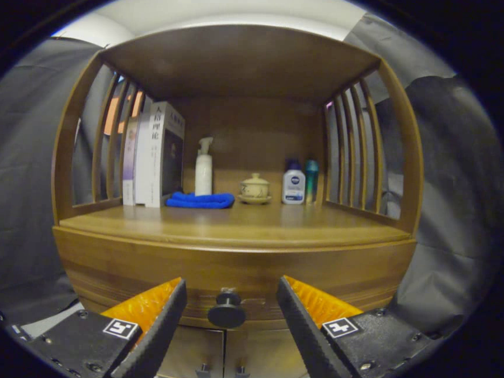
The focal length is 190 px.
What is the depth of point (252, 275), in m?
0.187
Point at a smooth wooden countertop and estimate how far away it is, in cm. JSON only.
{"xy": [234, 227], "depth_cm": 24.7}
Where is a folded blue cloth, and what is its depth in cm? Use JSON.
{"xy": [200, 199], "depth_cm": 39.1}
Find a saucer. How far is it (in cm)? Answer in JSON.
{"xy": [255, 201], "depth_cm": 45.9}
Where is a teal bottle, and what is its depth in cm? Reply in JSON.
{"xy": [311, 178], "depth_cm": 49.9}
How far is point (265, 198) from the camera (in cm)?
46.2
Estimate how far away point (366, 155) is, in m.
0.305
